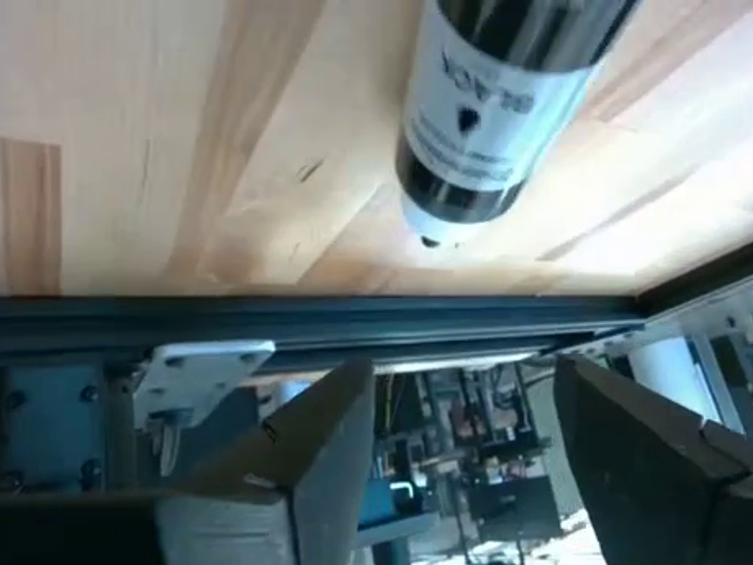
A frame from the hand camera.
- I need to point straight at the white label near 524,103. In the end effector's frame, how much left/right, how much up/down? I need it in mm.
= right by 8; up by 53
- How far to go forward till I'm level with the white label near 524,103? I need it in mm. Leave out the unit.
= 12
